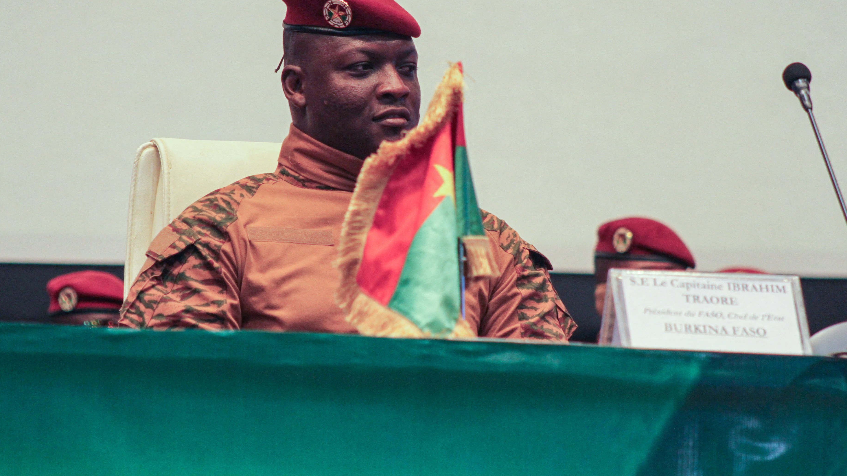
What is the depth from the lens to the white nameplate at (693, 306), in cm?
667.7
